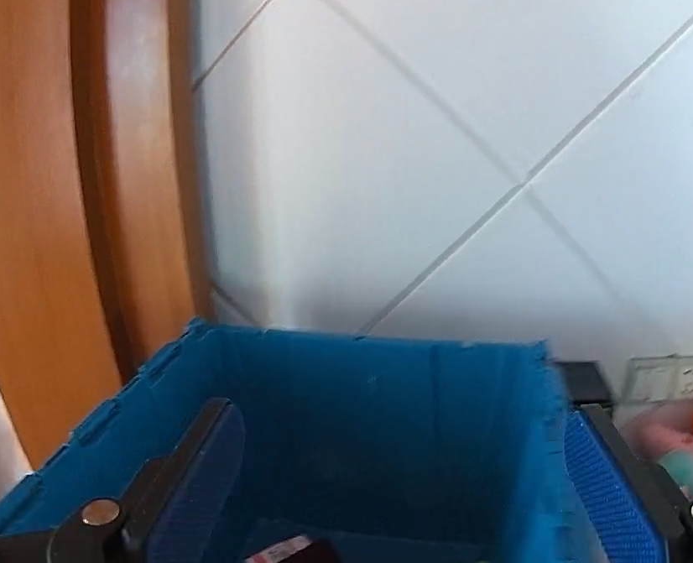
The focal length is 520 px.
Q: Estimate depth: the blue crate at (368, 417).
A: ~23 in
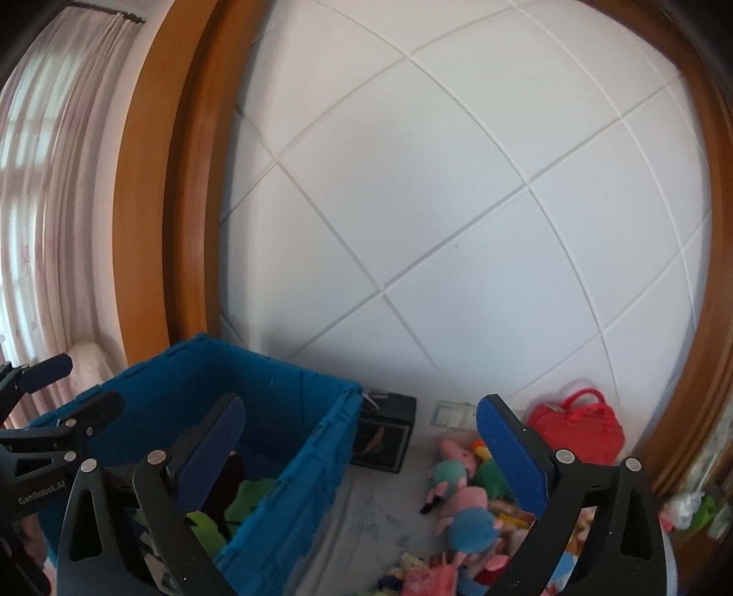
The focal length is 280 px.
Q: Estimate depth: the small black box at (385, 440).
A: ~23 in
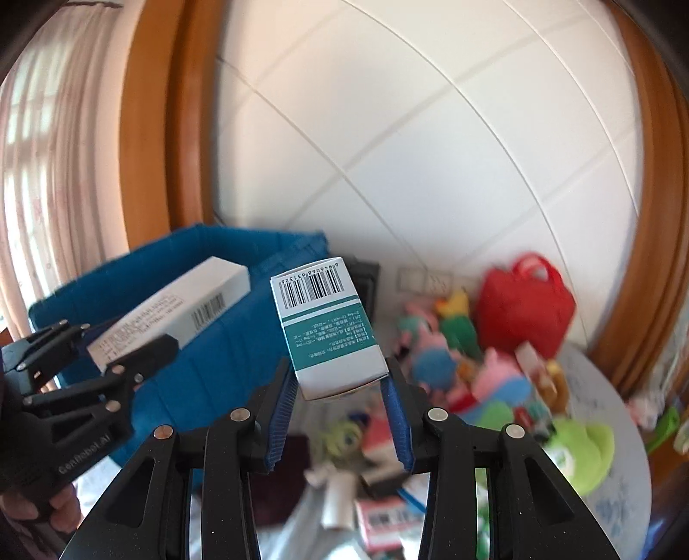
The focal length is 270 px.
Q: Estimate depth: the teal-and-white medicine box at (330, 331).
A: ~4 in
